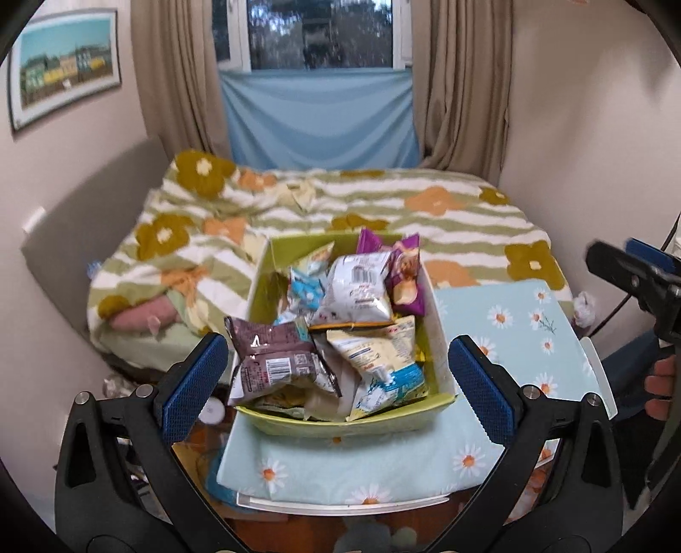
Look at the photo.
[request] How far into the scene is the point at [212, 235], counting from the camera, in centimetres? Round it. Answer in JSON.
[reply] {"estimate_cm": 101}
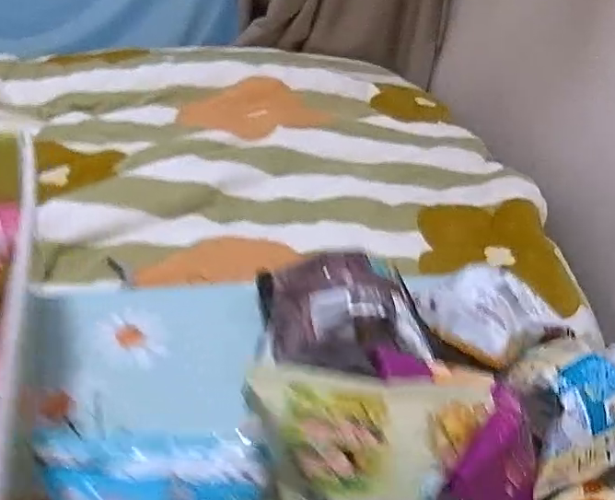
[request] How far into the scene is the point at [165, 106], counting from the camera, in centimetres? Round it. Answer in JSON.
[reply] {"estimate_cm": 104}
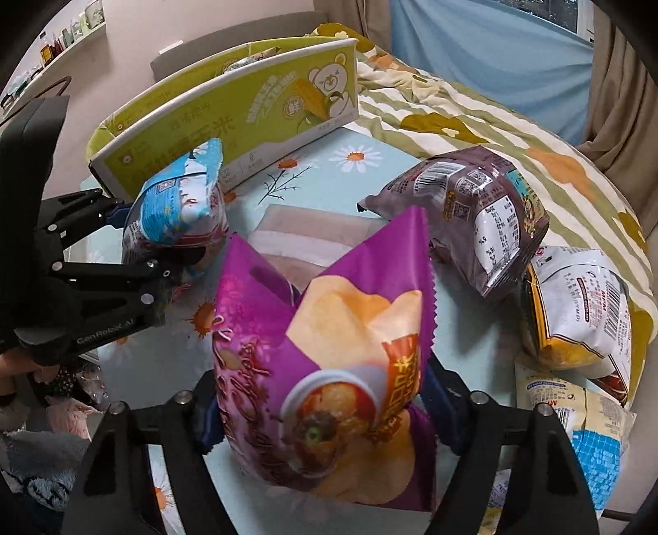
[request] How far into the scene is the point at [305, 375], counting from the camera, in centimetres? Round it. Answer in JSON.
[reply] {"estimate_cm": 6}
